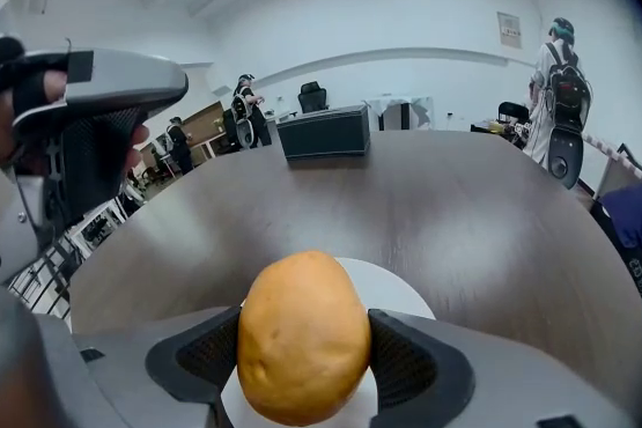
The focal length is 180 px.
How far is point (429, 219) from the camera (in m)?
0.18
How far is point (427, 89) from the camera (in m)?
2.20
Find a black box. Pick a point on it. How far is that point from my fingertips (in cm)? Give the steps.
Where the fingertips would meet: pixel (291, 305), depth ≈ 10.7 cm
Black box: pixel (338, 132), depth ≈ 36.9 cm
Ahead = object depth - fingertip depth = 36.9 - 10.7 = 26.2 cm
Right of the fingertips ≈ 8.8 cm
Down from the fingertips ≈ -25.8 cm
Total distance = sqrt(ahead^2 + right^2 + down^2) = sqrt(26.2^2 + 8.8^2 + (-25.8)^2) = 37.8 cm
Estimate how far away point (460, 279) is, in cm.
12.2
